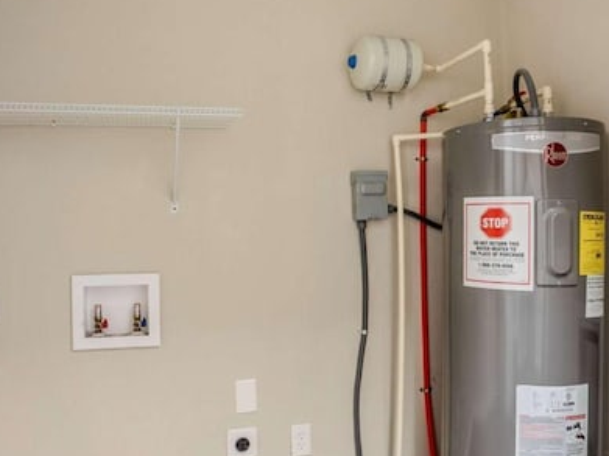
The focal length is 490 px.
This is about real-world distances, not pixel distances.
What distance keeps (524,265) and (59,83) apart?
163 centimetres

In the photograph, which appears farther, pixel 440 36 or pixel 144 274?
pixel 440 36

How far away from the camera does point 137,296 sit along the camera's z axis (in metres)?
1.74

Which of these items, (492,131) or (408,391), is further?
(408,391)

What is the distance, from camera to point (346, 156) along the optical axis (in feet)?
6.48

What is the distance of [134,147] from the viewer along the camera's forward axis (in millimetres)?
1721

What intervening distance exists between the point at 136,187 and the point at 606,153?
1.55m

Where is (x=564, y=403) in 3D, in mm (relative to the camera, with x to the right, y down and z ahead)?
(781, 535, 1550)

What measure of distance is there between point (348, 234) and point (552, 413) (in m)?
0.90

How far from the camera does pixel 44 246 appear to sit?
1.63m

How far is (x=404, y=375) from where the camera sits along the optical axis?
2025 millimetres

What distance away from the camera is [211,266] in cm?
181

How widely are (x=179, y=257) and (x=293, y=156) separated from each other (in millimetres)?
585

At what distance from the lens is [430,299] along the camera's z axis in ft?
6.83

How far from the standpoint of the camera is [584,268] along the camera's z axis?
61.2 inches

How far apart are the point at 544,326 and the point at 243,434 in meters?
1.11

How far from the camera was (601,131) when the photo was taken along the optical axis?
1.60m

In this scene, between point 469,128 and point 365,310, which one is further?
point 365,310

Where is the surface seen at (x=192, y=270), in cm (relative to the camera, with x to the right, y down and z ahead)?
(-42, 16, 178)

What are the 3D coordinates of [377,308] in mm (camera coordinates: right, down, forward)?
(289, 330, 2010)

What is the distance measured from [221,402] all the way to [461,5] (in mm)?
1895
